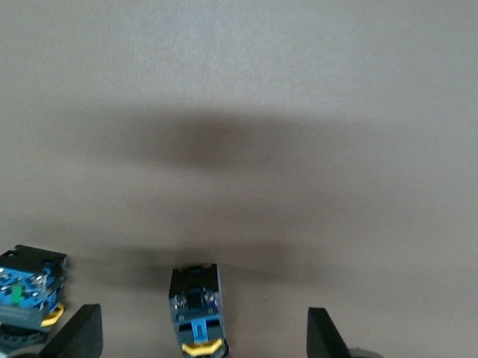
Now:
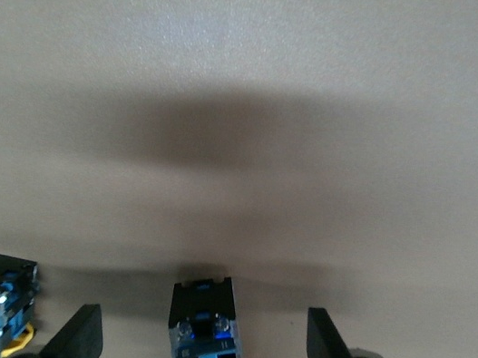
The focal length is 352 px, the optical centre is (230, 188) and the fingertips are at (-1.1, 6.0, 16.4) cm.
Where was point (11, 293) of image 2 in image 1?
[49, 276]
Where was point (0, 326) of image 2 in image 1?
[42, 301]
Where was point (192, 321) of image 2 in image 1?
[186, 294]
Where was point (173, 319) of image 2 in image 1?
[172, 292]
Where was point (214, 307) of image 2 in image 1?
[203, 284]
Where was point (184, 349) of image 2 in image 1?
[180, 315]
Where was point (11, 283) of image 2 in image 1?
[49, 268]
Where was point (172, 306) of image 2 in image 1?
[171, 284]
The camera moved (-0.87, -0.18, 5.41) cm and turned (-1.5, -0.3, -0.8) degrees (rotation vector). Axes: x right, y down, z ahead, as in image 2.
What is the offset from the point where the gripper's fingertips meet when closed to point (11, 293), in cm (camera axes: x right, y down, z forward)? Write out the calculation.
In image 1: (49, 276)
Lens distortion: small
With the camera's turn undone = (49, 276) rotated by (1.5, 0.3, 0.8) degrees = (51, 264)
Shift in x = 51 - 11 = 40 px
Pixels from centre = 51 - 230 = -179 px
Depth = (focal length * move right - pixels from centre * move ahead) / shift = (352 * (-0.87) - (-179) * 5.41) / 40 = (-306.24 - (-968.39)) / 40 = 662.15 / 40 = 16.6 cm
Right of the camera ~ -10.5 cm
Down from the camera ~ 5.0 cm
Offset = (right, down, depth) - fingertips = (-10.5, 5.0, 16.6) - (-1.1, 6.0, 16.4) = (-9.4, -1.0, 0.2) cm
Is that point where the fingertips would close? no
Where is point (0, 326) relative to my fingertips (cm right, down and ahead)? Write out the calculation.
In image 1: (42, 301)
Lens distortion: small
With the camera's turn undone = (42, 301) rotated by (1.5, 0.3, 0.8) degrees = (44, 288)
Shift in x = 44 - 0 = 44 px
Pixels from centre = 44 - 230 = -186 px
Depth = (focal length * move right - pixels from centre * move ahead) / shift = (352 * (-0.87) - (-186) * 5.41) / 44 = (-306.24 - (-1006.26)) / 44 = 700.02 / 44 = 15.9 cm
Right of the camera ~ -10.5 cm
Down from the camera ~ 6.4 cm
Offset = (right, down, depth) - fingertips = (-10.5, 6.4, 15.9) - (-1.1, 6.0, 16.4) = (-9.4, 0.4, -0.5) cm
Is that point where the fingertips would close? no
